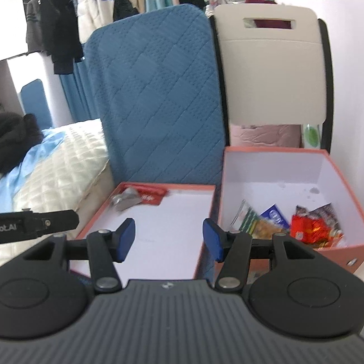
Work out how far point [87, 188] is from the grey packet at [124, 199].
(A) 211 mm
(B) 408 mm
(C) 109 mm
(C) 109 mm
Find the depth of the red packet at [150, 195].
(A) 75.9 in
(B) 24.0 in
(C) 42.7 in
(B) 24.0 in
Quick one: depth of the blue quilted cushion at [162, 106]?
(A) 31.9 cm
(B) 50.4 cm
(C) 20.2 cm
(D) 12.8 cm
(B) 50.4 cm
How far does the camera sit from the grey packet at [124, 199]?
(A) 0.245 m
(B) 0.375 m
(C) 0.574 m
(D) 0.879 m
(C) 0.574 m
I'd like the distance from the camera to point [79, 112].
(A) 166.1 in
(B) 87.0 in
(B) 87.0 in
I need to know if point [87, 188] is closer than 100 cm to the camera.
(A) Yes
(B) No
(A) Yes
